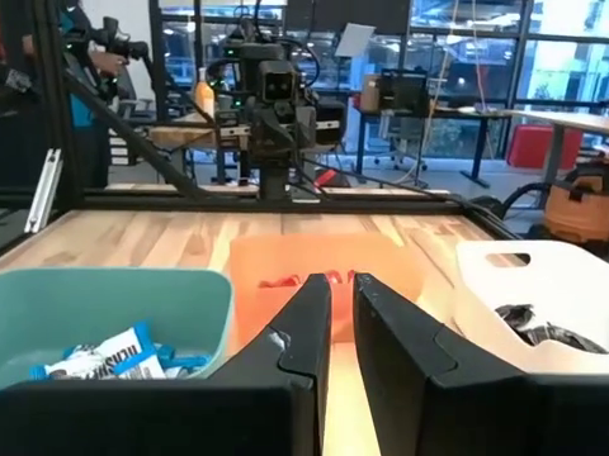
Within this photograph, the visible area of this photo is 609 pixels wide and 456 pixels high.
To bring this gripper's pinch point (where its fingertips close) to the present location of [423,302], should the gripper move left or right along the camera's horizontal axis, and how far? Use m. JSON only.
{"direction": "right", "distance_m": 0.124}

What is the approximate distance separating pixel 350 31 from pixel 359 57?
0.282 meters

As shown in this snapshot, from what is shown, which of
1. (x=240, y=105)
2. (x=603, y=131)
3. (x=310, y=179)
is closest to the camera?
(x=240, y=105)

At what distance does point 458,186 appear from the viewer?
4010 millimetres

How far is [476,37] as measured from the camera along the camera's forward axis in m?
4.332

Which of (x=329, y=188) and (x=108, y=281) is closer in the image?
(x=108, y=281)

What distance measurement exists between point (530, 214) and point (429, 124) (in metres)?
1.466

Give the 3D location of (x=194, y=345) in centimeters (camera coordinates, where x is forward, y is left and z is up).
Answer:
(36.3, 9.6, -10.3)

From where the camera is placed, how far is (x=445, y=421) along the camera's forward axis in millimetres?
56

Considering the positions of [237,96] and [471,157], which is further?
[471,157]

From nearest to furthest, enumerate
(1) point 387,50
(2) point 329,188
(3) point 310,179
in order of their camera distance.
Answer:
(3) point 310,179 → (2) point 329,188 → (1) point 387,50

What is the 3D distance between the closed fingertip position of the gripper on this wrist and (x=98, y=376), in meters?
0.273

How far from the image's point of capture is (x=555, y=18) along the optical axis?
435.2 centimetres

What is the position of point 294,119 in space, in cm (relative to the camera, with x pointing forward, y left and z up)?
(57.2, 1.3, 15.1)

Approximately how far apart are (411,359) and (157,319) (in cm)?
33.2

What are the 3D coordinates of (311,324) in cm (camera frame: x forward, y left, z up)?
(7.5, -0.1, -1.7)

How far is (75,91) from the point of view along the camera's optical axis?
2.190 ft

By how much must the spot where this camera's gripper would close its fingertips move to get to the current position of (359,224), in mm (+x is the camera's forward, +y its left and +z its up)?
(609, -84, 23)

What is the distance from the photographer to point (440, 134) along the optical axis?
4.606 meters

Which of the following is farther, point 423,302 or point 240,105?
point 240,105

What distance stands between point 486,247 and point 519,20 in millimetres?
4954

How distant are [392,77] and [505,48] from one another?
5.181ft

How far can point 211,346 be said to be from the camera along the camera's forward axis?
0.360 m

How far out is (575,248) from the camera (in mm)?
426

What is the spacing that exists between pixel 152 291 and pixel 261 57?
389mm

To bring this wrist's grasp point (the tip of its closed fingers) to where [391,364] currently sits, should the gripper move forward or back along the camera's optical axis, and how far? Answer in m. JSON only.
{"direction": "back", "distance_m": 0.032}

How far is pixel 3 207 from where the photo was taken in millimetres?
730
